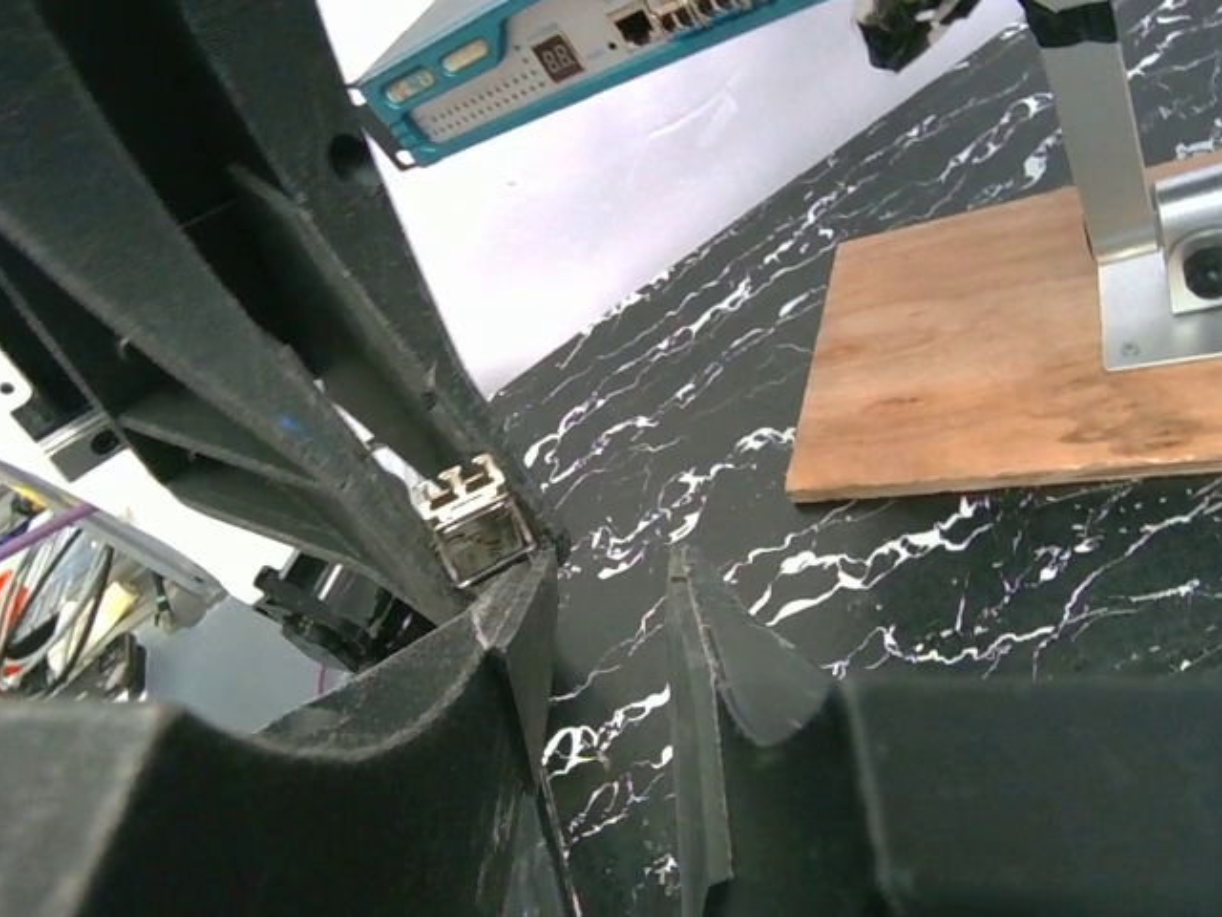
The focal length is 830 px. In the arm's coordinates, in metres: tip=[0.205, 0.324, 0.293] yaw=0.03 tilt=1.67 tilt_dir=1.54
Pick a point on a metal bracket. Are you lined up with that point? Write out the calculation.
Metal bracket: pixel (1186, 249)
Spot straight below the gripper: (607, 565)
Gap right in the image ~ 0.194 m
Gap up in the image ~ 0.249 m
Image right, in the arm's axes = (cos(yaw), sin(yaw)) = (cos(0.03), sin(0.03)) = (1.000, 0.030)
Image up, in the arm's axes = (-sin(yaw), cos(yaw)) = (-0.030, 1.000)
Move = gap right * image right + gap up * image up = 0.194 * (1.000, 0.030) + 0.249 * (-0.030, 1.000) = (0.187, 0.255) m
Goal = tip + move = (0.205, 0.324) + (0.187, 0.255) = (0.392, 0.579) m
Distance to move = sqrt(0.187**2 + 0.255**2) = 0.316 m
Lined up (within 0.02 m)? 0.316 >= 0.02, so no
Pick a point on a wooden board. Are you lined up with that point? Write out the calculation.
Wooden board: pixel (967, 400)
Spot straight below the gripper: (607, 565)
Gap right in the image ~ 0.079 m
Gap up in the image ~ 0.261 m
Image right, in the arm's axes = (cos(yaw), sin(yaw)) = (cos(0.03), sin(0.03)) = (1.000, 0.030)
Image up, in the arm's axes = (-sin(yaw), cos(yaw)) = (-0.030, 1.000)
Move = gap right * image right + gap up * image up = 0.079 * (1.000, 0.030) + 0.261 * (-0.030, 1.000) = (0.071, 0.263) m
Goal = tip + move = (0.205, 0.324) + (0.071, 0.263) = (0.276, 0.587) m
Distance to move = sqrt(0.071**2 + 0.263**2) = 0.272 m
Lined up (within 0.02 m)? 0.272 >= 0.02, so no
